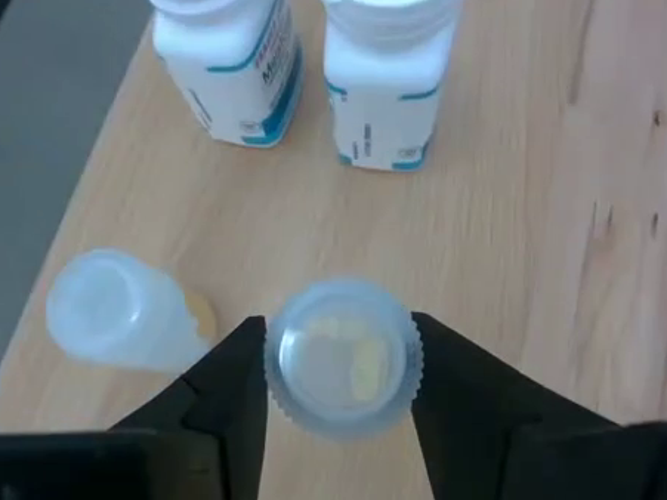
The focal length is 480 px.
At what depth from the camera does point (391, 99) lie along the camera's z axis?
0.493ft

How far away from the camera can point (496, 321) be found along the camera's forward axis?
178 mm

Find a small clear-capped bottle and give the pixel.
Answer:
(342,355)

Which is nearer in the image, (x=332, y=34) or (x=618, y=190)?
(x=332, y=34)

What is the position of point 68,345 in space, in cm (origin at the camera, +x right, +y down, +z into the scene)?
(-7.2, 2.6, 12.4)

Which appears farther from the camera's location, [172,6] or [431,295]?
[431,295]

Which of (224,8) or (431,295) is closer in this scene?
(224,8)

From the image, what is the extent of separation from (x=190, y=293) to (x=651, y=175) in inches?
12.70

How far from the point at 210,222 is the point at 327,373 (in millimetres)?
120

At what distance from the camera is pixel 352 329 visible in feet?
0.317

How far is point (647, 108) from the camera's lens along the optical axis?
35.9cm

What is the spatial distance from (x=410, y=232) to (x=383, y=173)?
0.027m

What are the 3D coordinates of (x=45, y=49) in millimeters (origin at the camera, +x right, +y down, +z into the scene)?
(-870, -606, 1364)

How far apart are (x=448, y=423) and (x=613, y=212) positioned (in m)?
0.313

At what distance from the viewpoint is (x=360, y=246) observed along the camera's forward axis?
0.624 feet

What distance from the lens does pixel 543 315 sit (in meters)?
0.322

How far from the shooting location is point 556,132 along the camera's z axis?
1.178 feet

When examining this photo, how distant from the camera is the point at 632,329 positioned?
31.6 centimetres
